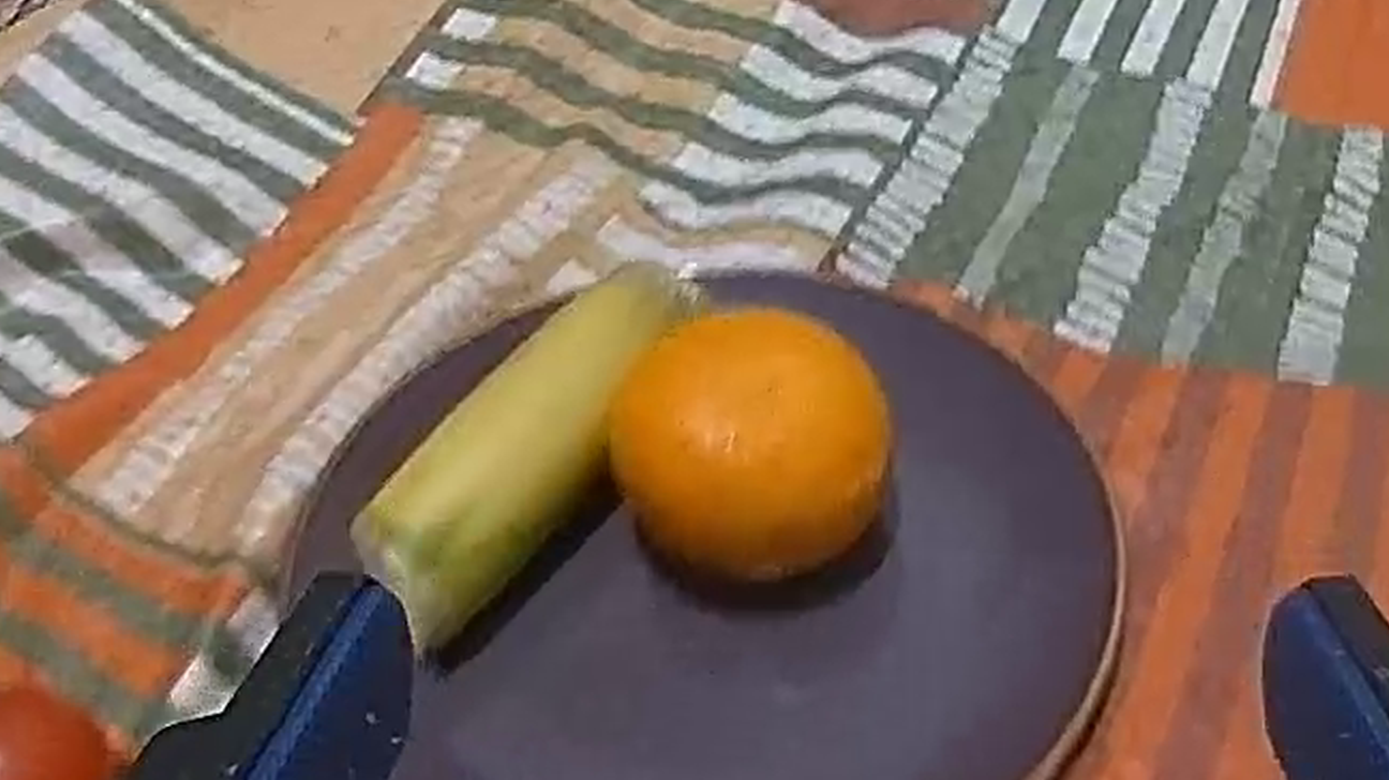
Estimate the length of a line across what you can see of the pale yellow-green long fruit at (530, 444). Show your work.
Physical size ≈ 3.7 cm
Edges: (472, 390), (587, 497)
Size in pixels = √((587 - 472)² + (497 - 390)²) = 157 px
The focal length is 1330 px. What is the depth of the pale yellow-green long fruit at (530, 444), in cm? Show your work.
Distance from the camera = focal length · physical size / size in pixels = 1330 · 3.7 / 157 = 31.3 cm
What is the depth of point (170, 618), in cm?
29.4
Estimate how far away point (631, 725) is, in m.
0.28
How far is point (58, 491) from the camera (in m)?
0.33
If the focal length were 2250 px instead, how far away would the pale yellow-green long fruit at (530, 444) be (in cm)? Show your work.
Distance from the camera = focal length · physical size / size in pixels = 2250 · 3.7 / 157 = 53.0 cm
